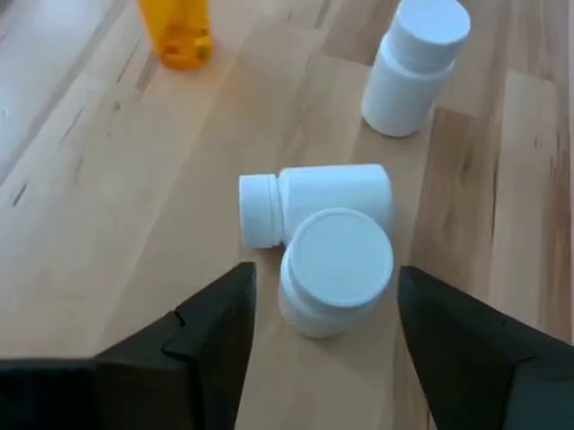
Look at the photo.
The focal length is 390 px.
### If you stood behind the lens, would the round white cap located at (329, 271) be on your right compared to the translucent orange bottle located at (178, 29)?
yes

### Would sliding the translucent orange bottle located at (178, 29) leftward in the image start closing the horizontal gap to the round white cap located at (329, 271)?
no

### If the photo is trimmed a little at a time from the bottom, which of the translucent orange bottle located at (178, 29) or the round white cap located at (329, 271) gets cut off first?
the round white cap

